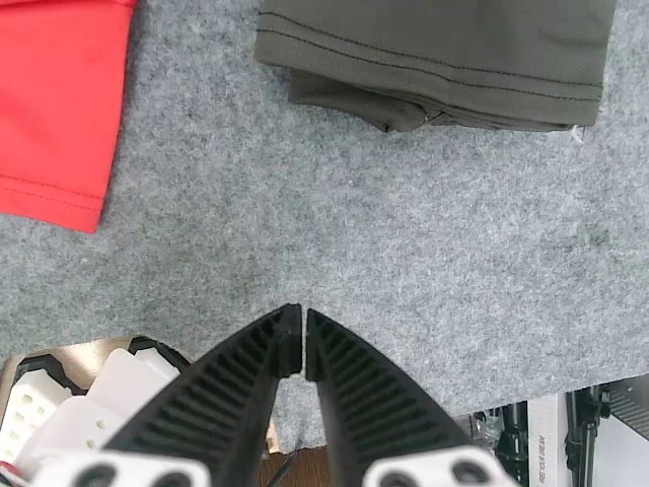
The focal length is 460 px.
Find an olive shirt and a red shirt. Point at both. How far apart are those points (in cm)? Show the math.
Olive shirt: at (446, 52), depth ~ 20.5 cm
Red shirt: at (51, 101), depth ~ 20.4 cm
Difference in the image plane ~ 17.7 cm
Depth difference = 20.5 - 20.4 = 0.1 cm
Total distance = sqrt(difference in the image plane**2 + depth difference**2) = sqrt(17.7**2 + 0.1**2) = 17.7 cm
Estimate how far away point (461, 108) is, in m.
0.21
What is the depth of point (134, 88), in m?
0.21
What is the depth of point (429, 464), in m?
0.07
